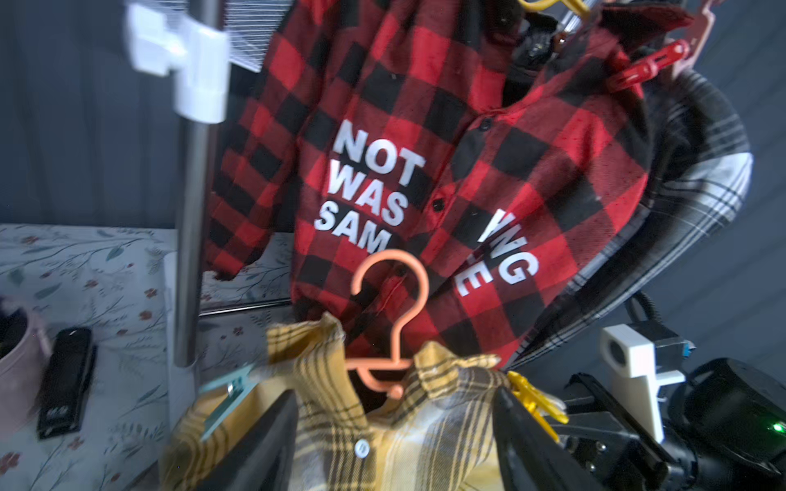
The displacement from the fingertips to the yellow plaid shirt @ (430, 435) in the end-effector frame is 3.0 cm right, 14.4 cm down and 7.3 cm forward.
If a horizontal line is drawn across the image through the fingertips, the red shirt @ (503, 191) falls above it.
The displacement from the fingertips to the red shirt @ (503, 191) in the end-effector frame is 10.2 cm right, 1.5 cm up and 18.5 cm forward.
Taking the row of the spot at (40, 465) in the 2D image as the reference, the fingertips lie above it.
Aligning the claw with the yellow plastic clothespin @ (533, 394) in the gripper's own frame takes 11.6 cm right and 11.7 cm down.
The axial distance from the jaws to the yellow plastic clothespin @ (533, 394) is 8.7 cm.
